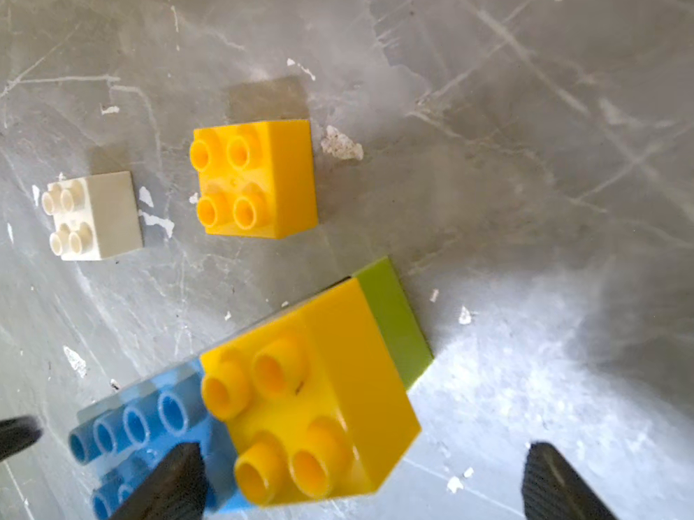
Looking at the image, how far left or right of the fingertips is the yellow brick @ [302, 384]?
left: 0.012 m
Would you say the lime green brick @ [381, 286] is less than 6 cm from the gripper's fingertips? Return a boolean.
true
